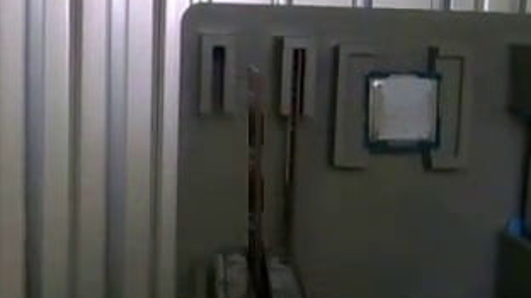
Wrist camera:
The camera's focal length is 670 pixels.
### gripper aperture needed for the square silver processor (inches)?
1.3

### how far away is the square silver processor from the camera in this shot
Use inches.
12.3

